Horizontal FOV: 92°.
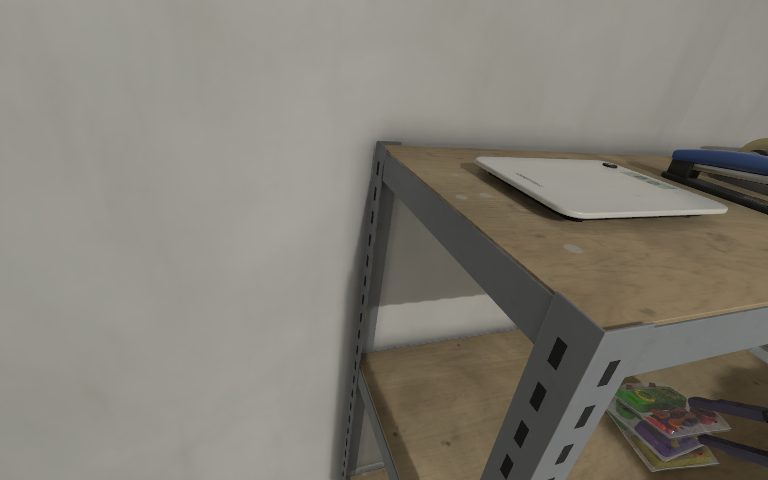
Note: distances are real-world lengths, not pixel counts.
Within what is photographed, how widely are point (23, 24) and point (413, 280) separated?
0.582m

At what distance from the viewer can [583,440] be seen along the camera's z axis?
251 mm

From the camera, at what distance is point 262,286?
580 mm

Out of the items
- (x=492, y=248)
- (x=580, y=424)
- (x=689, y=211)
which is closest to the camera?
(x=580, y=424)

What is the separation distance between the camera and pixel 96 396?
1.901 ft

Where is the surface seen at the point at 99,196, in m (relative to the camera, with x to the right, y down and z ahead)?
(-0.344, -0.053, 0.450)

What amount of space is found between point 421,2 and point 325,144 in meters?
0.212

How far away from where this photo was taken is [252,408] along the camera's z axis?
69.7 cm

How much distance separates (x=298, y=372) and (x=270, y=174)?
15.10 inches

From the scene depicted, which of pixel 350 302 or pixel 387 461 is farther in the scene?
pixel 350 302

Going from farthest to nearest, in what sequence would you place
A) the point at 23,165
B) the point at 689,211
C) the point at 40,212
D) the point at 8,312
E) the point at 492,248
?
the point at 8,312 → the point at 40,212 → the point at 23,165 → the point at 689,211 → the point at 492,248

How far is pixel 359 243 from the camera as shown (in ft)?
1.967

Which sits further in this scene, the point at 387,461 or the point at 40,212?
the point at 387,461

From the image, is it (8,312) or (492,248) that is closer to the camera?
(492,248)

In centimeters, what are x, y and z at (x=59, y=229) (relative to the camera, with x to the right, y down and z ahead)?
(-39.5, -1.3, 45.3)

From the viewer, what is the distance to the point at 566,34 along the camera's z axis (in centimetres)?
54.2

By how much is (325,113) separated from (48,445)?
0.681m

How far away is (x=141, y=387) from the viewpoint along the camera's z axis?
1.961 ft

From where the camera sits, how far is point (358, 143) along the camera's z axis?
1.708ft

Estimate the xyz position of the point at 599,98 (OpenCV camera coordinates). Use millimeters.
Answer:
(355, -233, 614)

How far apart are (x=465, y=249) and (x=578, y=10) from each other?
445 millimetres

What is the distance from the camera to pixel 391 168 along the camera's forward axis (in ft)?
1.577

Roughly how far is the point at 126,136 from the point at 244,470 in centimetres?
69.0
